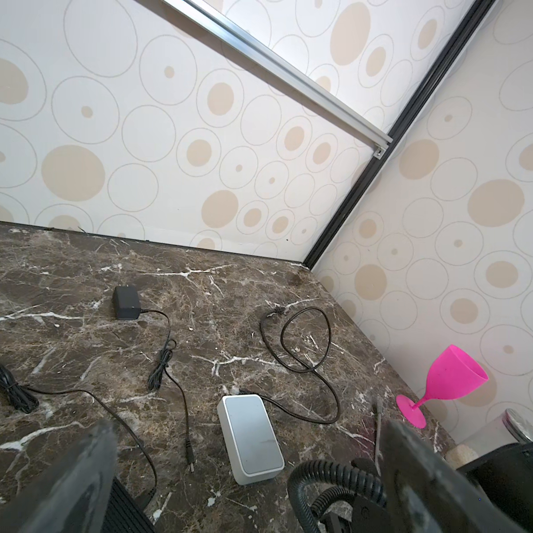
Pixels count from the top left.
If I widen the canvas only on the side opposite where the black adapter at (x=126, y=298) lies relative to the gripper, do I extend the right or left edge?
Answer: right
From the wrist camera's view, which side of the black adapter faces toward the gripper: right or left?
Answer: right
